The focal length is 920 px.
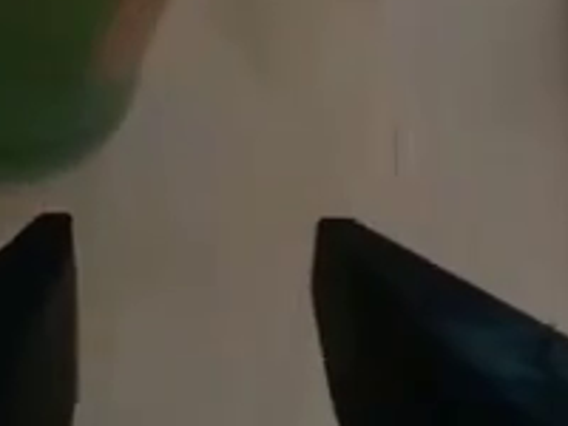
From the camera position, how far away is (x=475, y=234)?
19.6 centimetres

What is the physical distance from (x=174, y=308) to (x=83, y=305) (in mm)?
16

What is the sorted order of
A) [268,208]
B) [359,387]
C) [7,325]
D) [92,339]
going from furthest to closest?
[268,208], [92,339], [359,387], [7,325]

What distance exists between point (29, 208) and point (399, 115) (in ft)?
0.28

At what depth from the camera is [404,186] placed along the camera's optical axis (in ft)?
0.64

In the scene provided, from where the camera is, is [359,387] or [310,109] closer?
[359,387]

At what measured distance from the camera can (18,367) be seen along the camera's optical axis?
0.07 meters

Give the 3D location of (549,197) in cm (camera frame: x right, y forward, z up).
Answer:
(5.5, 20.9, 0.4)

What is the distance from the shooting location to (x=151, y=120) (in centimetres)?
17.8

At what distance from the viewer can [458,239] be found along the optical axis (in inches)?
7.63

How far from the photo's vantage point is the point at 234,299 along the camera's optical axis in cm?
16.6

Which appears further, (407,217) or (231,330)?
(407,217)

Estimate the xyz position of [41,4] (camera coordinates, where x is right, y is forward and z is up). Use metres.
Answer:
(-0.034, 0.124, 0.029)

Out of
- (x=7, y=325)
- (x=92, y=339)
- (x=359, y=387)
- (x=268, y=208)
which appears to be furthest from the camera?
(x=268, y=208)

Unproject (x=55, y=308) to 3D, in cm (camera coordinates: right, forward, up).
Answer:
(-2.0, 8.1, -0.8)

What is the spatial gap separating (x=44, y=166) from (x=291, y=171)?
0.05 m

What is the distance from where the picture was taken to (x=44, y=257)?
89 mm

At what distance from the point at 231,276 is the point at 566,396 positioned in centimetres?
10.2

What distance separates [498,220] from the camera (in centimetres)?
20.1

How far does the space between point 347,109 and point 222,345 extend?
6.3cm

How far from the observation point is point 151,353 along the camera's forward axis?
15.5 centimetres

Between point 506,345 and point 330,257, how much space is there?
0.03 meters

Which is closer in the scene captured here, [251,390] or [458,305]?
[458,305]
